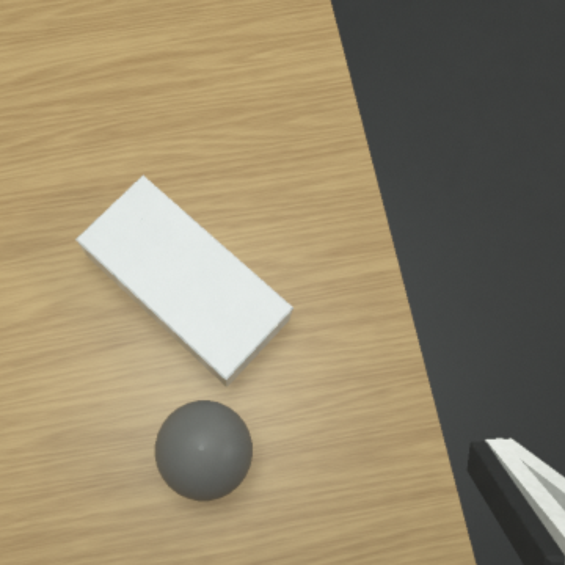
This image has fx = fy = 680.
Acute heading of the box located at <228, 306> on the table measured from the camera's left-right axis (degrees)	42°
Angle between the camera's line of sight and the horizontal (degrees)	74°
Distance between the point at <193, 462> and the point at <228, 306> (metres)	0.066 m
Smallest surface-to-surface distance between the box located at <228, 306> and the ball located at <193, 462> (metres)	0.009 m
